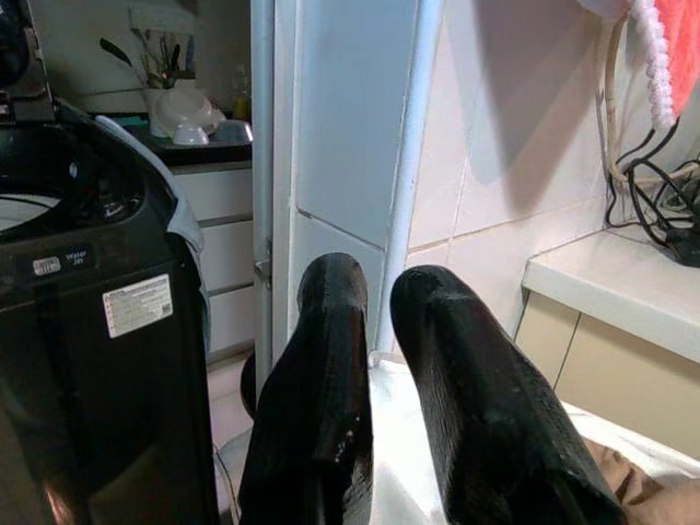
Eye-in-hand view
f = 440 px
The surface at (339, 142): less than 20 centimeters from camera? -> No
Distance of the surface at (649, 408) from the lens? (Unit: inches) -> 18.3 inches
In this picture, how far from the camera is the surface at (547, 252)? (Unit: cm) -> 51.6 centimeters
